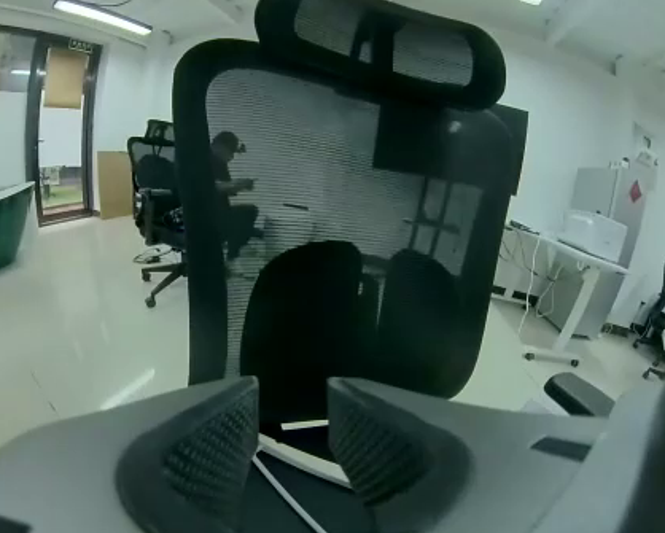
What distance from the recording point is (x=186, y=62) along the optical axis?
21.3 cm

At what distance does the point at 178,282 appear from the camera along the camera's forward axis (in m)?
1.907

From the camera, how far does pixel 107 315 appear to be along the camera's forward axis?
125.3 cm

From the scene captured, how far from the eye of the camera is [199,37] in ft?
8.994

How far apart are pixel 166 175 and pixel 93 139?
3.579 m

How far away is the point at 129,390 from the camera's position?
863 mm

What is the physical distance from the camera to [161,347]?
3.891 ft

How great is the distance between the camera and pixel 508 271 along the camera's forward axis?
273.4cm

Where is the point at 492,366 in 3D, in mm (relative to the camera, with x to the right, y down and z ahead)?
(1197, 745, 1612)

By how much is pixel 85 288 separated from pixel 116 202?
3035 mm

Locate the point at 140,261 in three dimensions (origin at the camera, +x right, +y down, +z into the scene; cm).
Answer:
(-202.4, -2.7, 208.8)

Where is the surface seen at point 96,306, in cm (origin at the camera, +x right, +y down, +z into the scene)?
(-173.7, 33.3, 129.1)

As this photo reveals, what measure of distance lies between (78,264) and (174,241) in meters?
1.459

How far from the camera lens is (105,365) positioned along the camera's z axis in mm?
924

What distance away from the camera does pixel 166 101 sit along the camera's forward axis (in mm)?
3221
